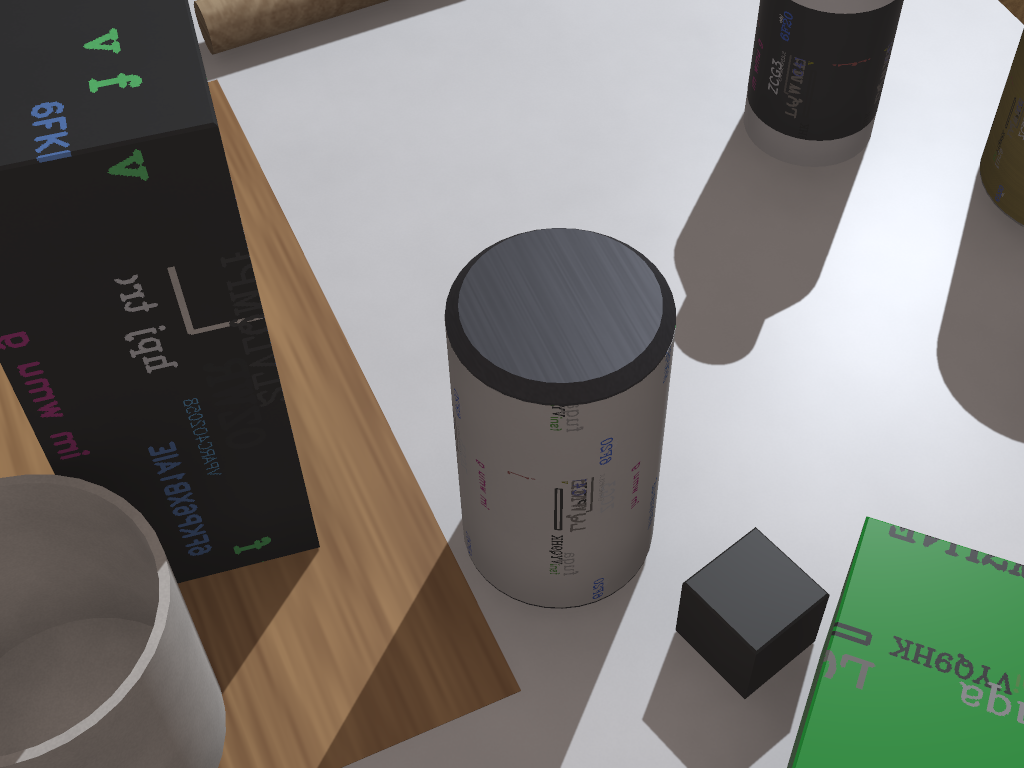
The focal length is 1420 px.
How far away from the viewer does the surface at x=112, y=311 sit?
Its depth is about 0.378m.
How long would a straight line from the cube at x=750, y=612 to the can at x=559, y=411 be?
Straight line: 0.103m.
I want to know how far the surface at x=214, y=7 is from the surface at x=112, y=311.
I get 0.305m.
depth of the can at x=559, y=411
Its depth is about 0.387m.
